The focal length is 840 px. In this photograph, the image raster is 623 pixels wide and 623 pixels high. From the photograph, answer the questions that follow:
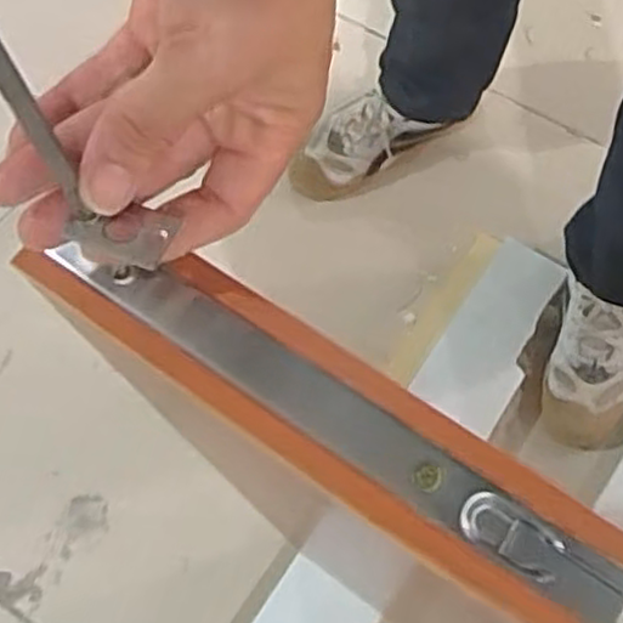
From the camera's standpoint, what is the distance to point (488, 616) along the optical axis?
2.905 feet

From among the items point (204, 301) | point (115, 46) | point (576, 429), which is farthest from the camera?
point (576, 429)

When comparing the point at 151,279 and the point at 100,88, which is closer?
the point at 100,88

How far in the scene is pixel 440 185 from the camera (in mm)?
1114

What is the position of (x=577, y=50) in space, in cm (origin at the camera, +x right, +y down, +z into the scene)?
(39.0, -38.3, 115.6)

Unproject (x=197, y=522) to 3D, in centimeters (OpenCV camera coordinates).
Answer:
(-11.5, 21.7, 98.0)

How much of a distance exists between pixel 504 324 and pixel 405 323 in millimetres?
122

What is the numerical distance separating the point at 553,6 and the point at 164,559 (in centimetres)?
89.1

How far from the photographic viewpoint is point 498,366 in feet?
3.143

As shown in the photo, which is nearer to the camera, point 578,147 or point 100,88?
point 100,88

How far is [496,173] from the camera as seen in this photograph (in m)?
1.101

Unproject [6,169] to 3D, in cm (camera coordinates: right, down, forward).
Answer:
(-9.8, -4.8, 28.8)

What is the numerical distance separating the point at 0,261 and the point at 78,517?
35.3 cm

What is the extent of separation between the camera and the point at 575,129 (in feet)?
3.615

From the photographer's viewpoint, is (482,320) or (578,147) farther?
(578,147)

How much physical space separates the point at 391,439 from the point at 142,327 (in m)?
0.098

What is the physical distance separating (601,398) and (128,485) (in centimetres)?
52.9

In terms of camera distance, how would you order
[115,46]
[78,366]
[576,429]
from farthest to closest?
[78,366] > [576,429] > [115,46]

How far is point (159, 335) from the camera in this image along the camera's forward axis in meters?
0.313

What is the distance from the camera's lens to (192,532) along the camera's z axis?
97.8cm

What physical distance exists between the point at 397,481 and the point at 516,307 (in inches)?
29.32

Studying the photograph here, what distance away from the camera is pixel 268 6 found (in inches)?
9.78

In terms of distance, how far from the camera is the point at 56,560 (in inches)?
39.00
